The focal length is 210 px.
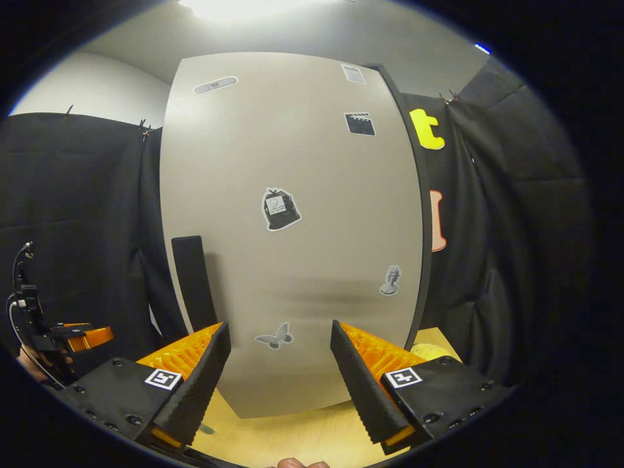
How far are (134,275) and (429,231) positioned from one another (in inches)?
47.19

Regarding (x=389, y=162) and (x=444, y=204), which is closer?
(x=389, y=162)

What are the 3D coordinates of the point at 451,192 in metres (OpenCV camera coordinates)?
(0.688, -0.226, 0.830)

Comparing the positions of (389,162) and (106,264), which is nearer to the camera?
(389,162)

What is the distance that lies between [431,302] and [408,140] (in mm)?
942

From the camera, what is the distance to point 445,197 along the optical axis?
0.836 metres

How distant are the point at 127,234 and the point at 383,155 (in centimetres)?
115.1

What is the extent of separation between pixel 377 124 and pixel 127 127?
143.8 centimetres

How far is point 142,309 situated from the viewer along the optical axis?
749 millimetres

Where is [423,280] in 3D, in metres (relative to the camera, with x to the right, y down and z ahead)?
(0.194, 0.087, 0.312)

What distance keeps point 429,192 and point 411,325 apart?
26.1cm

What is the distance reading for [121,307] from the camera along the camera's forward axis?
70.0 cm

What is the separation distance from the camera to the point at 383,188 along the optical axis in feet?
0.936

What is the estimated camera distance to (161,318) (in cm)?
80.7

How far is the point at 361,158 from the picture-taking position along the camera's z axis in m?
0.278

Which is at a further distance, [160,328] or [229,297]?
[160,328]

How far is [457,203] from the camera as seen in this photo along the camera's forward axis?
0.828m

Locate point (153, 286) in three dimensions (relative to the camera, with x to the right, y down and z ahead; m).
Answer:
(-0.787, 0.302, 0.795)

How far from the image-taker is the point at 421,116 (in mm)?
808

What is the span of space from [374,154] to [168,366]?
0.344 meters

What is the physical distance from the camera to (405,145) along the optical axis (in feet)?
0.933
